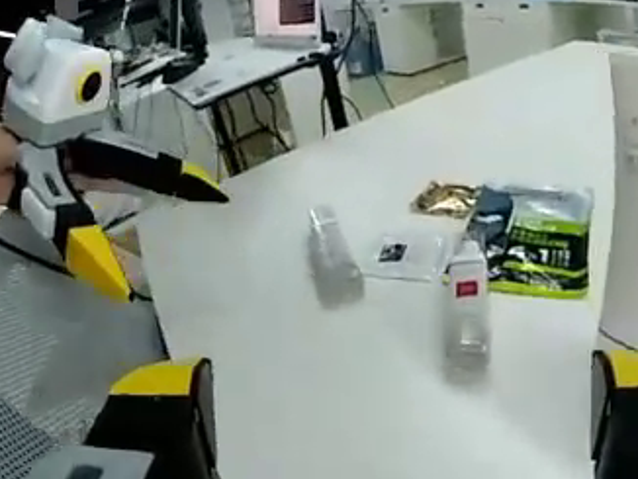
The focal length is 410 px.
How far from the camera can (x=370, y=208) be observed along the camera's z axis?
45.3 centimetres

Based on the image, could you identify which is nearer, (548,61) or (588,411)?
(588,411)

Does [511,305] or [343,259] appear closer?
[511,305]

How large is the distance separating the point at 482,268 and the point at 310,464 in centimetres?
18.1

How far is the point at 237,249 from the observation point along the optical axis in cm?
45.2

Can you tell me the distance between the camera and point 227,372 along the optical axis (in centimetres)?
30.7

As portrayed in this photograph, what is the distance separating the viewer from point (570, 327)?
0.803ft

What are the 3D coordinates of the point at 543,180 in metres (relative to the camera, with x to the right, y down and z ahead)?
(0.241, -0.060, 0.398)

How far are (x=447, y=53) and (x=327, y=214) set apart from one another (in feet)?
12.51

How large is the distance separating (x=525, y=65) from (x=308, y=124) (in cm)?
166.3

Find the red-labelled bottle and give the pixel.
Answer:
[466,298]

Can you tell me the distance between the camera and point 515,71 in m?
0.76

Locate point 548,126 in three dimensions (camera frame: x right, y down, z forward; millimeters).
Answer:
(324, -157, 505)

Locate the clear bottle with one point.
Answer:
[329, 253]

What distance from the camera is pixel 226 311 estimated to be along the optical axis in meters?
0.37

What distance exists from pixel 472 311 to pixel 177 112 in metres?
1.76

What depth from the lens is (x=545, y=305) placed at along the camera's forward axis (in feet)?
0.88

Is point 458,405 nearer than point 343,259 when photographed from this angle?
Yes

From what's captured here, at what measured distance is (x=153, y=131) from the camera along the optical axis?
5.804 feet
